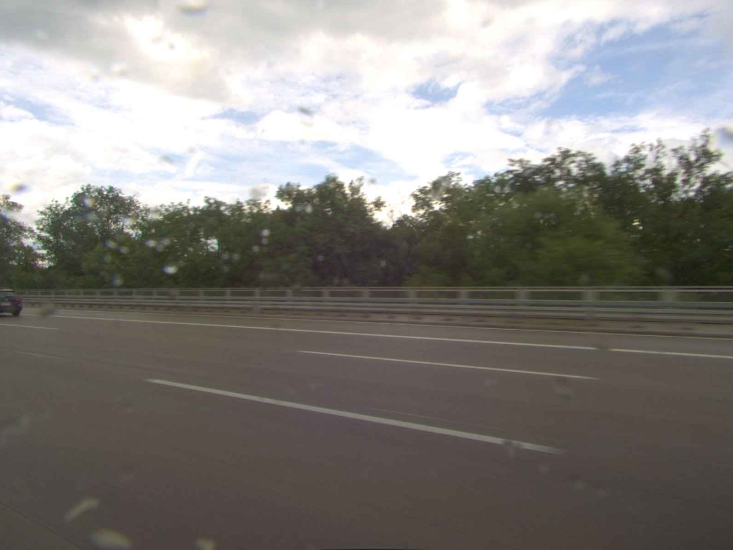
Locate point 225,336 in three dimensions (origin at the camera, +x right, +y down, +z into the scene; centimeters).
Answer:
(-426, 180, 1362)

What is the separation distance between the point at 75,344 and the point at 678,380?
13489 mm

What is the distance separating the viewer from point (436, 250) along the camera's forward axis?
34803mm

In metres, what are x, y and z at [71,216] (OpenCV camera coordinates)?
(-50.31, -9.68, 77.22)

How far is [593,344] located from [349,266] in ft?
84.9

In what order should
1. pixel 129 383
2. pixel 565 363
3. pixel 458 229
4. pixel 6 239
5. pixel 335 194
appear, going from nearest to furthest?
pixel 129 383 → pixel 565 363 → pixel 458 229 → pixel 335 194 → pixel 6 239

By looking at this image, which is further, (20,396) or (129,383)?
(129,383)

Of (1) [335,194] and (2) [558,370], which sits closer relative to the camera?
(2) [558,370]

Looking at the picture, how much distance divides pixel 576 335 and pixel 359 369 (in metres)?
8.52

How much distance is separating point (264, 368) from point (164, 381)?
1.78m

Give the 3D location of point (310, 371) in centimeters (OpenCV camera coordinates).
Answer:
(-101, 168, 816)

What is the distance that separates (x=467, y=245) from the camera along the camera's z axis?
33.5 metres

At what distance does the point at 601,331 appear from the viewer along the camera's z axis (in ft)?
48.0

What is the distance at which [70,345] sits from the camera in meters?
11.8

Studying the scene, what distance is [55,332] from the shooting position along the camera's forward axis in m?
15.1

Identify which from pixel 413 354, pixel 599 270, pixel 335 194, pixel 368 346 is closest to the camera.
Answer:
pixel 413 354

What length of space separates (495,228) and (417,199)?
1881 cm

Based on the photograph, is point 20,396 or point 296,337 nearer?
point 20,396

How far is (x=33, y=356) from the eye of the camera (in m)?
9.80

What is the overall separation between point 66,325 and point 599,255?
22944 mm

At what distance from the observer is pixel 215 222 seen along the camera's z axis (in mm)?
37256

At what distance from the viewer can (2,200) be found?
73.4 meters

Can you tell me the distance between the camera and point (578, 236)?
2201 cm
